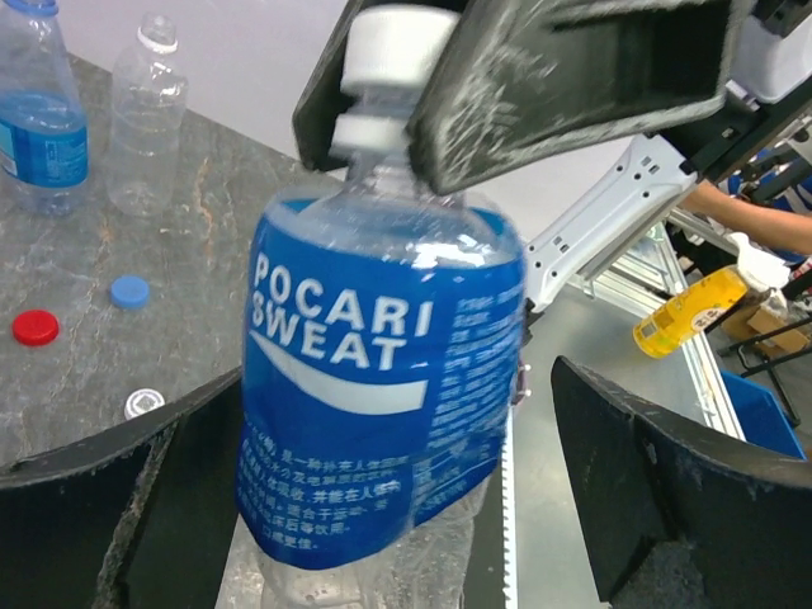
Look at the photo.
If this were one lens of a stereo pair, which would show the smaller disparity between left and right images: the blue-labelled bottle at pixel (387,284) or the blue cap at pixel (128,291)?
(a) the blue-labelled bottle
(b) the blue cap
b

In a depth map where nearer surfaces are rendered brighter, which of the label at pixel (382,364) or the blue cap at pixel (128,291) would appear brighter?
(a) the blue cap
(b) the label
b

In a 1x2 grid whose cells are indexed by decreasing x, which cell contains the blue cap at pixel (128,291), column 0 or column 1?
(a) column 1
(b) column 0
a

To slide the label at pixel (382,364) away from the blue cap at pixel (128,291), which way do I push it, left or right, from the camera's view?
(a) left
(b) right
b

